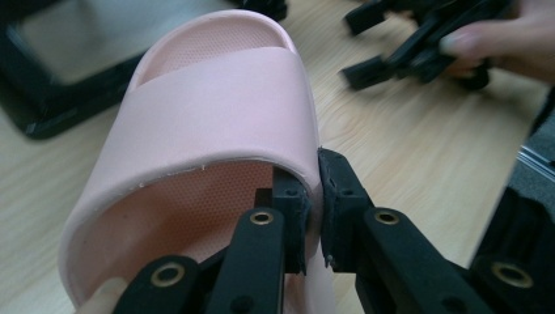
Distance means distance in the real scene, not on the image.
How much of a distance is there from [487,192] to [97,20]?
1.213ft

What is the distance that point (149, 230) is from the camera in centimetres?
13.1

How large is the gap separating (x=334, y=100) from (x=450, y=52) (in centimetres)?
9.3

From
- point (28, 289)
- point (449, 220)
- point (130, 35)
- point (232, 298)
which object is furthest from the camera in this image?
point (130, 35)

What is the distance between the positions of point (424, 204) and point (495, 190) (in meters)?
0.064

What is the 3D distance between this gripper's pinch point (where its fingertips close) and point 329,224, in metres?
0.034

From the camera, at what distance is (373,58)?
0.233 metres

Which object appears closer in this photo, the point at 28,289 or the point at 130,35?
the point at 28,289

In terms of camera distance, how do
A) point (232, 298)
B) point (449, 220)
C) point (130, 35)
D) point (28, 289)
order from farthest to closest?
point (130, 35) > point (449, 220) > point (28, 289) > point (232, 298)

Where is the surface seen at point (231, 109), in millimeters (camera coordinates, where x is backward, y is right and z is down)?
(-97, -16, -16)

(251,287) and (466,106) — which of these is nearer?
(251,287)

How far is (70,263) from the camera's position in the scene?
0.290 ft

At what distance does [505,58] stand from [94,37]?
0.350 m

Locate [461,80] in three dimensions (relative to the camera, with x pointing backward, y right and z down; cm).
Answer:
(-27.5, 17.9, -7.5)

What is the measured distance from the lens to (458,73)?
10.17 inches

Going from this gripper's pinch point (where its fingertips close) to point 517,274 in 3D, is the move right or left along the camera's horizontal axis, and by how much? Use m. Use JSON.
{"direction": "right", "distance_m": 0.039}

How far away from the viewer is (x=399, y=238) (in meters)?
0.063

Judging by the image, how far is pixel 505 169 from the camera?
231 millimetres

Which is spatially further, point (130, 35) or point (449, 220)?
point (130, 35)

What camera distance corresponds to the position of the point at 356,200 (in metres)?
0.076

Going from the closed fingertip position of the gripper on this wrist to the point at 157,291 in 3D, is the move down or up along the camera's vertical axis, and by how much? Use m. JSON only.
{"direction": "down", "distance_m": 0.018}

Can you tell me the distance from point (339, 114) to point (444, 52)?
0.089 metres

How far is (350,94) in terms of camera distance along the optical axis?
256 mm

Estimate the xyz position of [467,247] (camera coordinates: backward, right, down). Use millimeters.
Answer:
(-192, 130, 62)

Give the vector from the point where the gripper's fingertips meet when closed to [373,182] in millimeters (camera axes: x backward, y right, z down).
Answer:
(-97, 62, 11)

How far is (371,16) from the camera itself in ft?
0.945

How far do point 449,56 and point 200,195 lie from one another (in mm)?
207
